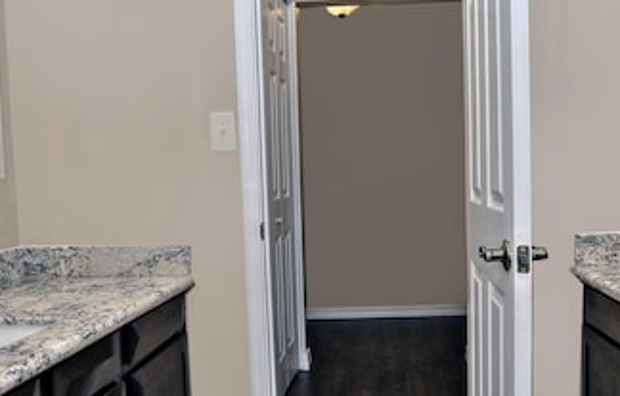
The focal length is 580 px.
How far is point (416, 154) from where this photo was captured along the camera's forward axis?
4411 millimetres

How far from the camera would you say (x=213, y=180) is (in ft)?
6.64

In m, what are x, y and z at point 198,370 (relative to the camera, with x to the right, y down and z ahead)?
(-0.38, 0.61, 2.06)

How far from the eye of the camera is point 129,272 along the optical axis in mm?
2058

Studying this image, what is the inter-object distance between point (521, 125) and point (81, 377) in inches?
44.7

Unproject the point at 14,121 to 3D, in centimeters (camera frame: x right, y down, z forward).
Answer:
(-100, -26, 210)

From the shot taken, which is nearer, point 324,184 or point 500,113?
point 500,113

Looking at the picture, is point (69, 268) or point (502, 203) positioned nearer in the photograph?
point (502, 203)

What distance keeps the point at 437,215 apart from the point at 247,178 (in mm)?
2692

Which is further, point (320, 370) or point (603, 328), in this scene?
point (320, 370)

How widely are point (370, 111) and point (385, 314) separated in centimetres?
159

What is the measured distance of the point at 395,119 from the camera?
4.41 meters

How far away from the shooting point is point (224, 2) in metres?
2.00

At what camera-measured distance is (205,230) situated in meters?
2.04

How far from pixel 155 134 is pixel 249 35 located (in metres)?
0.47

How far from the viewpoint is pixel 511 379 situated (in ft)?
4.16

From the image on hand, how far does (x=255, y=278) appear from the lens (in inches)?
79.8

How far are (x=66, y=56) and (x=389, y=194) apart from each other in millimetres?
2822

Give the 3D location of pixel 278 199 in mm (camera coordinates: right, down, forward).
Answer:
(-146, 12, 2935)

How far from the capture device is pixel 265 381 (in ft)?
6.75

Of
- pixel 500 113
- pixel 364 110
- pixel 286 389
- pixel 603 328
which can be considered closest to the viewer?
pixel 500 113

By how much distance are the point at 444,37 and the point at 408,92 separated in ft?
1.61

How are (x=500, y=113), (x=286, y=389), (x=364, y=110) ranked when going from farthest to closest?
1. (x=364, y=110)
2. (x=286, y=389)
3. (x=500, y=113)
